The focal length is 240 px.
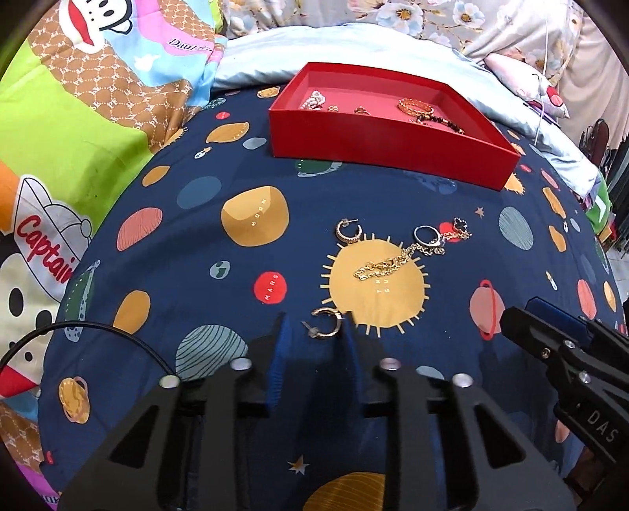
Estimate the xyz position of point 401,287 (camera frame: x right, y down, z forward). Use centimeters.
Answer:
(5.3, 2.0, 14.0)

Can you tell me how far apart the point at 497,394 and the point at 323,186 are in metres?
0.19

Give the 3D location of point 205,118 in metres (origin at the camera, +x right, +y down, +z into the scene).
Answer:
(-0.157, -0.197, 0.281)

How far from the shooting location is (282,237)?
0.16 m

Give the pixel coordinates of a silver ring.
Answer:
(427,235)

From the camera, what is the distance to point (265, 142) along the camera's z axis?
226 mm

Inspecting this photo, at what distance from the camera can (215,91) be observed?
0.34 m

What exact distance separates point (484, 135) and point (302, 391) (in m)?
0.32

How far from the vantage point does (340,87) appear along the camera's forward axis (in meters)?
0.33

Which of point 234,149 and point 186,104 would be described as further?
point 186,104

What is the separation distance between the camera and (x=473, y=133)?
0.774 feet

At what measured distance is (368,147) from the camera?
18.8 cm

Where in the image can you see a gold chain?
[387,264]

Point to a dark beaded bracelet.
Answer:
(441,121)

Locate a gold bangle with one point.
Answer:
[413,106]

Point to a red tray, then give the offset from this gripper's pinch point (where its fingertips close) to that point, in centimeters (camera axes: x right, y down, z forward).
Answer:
(393, 147), offset (6.7, -12.6, 5.3)

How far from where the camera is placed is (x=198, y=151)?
0.22m

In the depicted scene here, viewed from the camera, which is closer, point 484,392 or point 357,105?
point 484,392

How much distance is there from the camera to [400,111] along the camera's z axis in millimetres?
288

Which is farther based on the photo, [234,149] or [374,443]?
[234,149]

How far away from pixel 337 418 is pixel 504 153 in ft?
0.81

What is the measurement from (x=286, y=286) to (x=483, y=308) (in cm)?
13.1

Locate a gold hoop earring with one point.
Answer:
[325,328]
